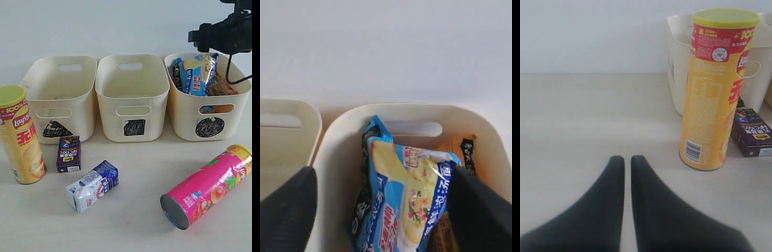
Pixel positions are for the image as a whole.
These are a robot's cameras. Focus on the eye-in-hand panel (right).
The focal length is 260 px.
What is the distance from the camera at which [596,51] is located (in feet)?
2.088

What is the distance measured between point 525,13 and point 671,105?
0.403m

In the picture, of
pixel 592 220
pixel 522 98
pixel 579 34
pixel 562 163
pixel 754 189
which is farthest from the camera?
pixel 579 34

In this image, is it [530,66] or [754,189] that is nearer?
[754,189]

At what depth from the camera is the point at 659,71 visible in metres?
0.672

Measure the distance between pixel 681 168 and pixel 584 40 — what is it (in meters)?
0.413

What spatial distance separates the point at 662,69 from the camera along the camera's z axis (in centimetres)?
66.8

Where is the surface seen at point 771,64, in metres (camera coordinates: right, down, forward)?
(0.194, -0.097, 0.417)

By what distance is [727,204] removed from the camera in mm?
331

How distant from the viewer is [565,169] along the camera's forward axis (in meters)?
0.375

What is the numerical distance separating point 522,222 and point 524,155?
126 millimetres

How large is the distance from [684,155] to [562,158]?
0.606ft

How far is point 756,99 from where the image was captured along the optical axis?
46.0cm

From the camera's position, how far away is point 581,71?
2.187 ft

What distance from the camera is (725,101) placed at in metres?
0.315

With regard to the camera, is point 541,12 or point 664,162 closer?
point 664,162

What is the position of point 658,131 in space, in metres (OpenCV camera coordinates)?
(0.022, 0.010, 0.456)

